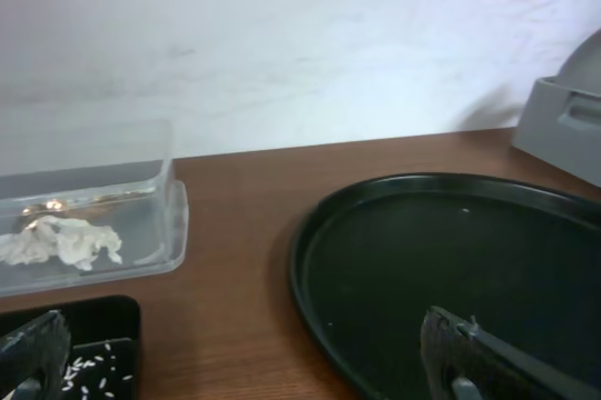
Figure out the distance from the fingertips to the shallow black tray near (473,245). Tell me briefly.
Approximately 36.8 cm.
